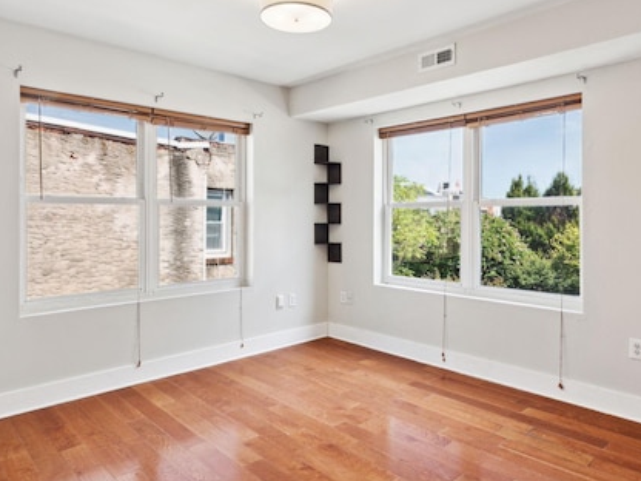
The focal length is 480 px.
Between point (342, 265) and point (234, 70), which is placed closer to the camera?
point (234, 70)

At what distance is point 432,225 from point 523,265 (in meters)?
0.87

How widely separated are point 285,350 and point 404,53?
2.76m

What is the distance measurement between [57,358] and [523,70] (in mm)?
3633

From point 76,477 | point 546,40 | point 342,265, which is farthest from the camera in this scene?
point 342,265

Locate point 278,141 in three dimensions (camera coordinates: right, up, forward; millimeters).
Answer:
(-402, 946, 4506)

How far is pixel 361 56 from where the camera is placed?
3647mm

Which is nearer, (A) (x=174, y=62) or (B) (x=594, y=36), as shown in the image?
(B) (x=594, y=36)

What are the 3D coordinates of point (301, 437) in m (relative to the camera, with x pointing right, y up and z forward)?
(-0.11, -1.11, 2.77)

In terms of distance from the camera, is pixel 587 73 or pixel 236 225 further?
pixel 236 225

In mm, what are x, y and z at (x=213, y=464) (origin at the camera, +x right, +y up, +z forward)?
(-543, -1132, 2469)

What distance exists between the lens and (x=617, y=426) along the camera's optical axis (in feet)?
9.58

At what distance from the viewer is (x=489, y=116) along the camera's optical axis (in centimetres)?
368

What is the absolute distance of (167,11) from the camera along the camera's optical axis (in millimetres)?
2848

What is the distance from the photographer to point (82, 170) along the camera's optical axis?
3.42 metres

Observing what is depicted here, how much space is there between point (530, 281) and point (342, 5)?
2.37 m

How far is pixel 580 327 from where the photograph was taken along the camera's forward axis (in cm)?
324

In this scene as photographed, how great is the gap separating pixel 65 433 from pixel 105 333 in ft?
2.67

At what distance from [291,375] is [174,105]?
233 centimetres

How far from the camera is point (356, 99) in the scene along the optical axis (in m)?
3.94

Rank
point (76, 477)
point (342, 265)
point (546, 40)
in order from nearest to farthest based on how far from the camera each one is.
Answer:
1. point (76, 477)
2. point (546, 40)
3. point (342, 265)

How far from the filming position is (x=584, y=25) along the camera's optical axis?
2652 mm

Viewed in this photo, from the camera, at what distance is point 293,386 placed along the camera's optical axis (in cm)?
357
